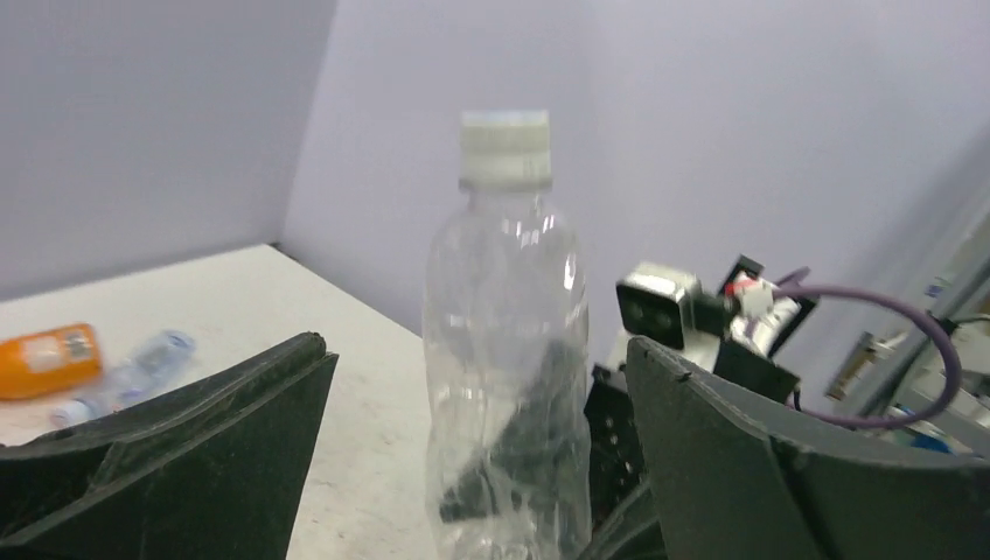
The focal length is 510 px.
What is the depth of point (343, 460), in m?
0.611
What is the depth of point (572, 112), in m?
0.797
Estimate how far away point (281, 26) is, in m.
0.793
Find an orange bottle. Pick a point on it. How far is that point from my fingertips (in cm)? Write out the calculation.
Where the fingertips would meet: pixel (474, 343), depth ~ 14.9 cm
Orange bottle: pixel (49, 361), depth ~ 51.2 cm
Forward = object depth - fingertip depth = 51.2 - 14.9 = 36.3 cm
Right of the fingertips ~ -44.9 cm
Down from the fingertips ~ 6.0 cm
Straight-line distance = sqrt(forward**2 + right**2 + down**2) = sqrt(36.3**2 + (-44.9)**2 + 6.0**2) = 58.0 cm
